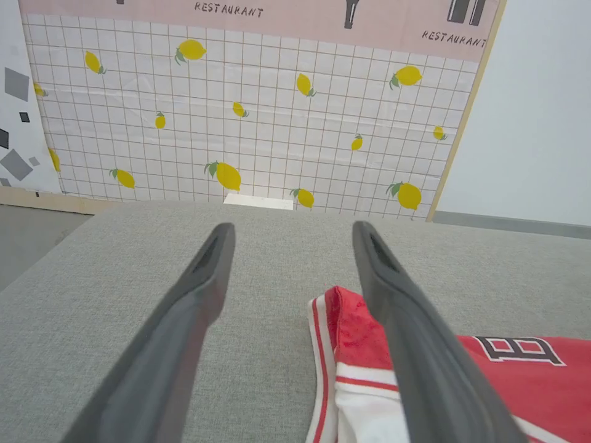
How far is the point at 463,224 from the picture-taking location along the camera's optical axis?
3.711 feet

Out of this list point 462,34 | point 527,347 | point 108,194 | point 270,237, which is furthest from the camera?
point 108,194

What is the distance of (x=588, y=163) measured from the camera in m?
1.032

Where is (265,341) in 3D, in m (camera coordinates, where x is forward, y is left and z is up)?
(0.243, 0.024, -0.095)

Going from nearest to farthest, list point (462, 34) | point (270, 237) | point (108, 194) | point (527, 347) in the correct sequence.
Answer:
point (527, 347) < point (270, 237) < point (462, 34) < point (108, 194)

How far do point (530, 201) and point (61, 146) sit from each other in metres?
1.557

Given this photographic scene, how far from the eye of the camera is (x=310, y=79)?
0.748 metres

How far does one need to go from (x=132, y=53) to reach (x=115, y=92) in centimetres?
11.5

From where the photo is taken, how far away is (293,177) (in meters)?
0.878

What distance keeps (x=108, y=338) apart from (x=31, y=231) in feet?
2.962

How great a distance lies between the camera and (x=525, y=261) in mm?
402

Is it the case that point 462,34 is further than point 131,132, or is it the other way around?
point 131,132

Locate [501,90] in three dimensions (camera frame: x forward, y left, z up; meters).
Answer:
(0.918, -0.625, 0.398)

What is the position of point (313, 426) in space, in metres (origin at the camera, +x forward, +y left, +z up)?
(0.192, -0.011, -0.129)

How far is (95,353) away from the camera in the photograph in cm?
21.7

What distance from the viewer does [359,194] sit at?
90.2cm

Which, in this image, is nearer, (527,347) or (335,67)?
(527,347)

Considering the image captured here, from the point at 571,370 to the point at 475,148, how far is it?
91.8 centimetres

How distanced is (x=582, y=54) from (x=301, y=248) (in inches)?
43.70

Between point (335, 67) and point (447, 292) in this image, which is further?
point (335, 67)

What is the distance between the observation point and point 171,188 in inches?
35.31

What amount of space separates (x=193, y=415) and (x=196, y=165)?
76.1cm

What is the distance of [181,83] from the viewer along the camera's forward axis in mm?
749
